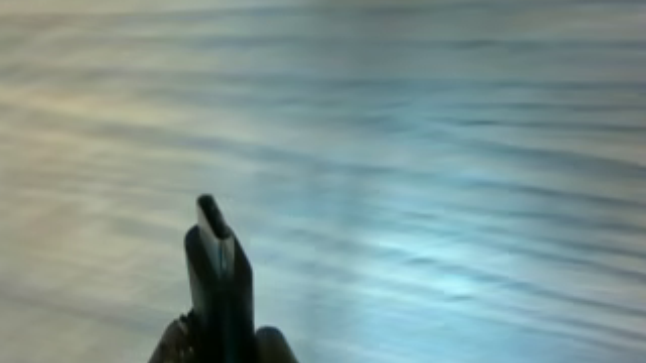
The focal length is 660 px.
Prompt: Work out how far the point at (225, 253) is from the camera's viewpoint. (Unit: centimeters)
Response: It's 8.2 cm away.

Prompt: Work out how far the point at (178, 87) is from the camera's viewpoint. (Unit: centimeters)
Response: It's 14.9 cm away.

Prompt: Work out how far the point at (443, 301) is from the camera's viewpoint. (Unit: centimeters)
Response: It's 16.7 cm away.

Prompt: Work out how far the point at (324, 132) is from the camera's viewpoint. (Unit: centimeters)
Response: It's 14.8 cm away.

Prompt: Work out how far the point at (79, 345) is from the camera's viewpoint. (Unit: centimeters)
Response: It's 21.2 cm away.

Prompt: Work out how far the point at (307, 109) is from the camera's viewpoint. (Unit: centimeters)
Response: It's 14.5 cm away.

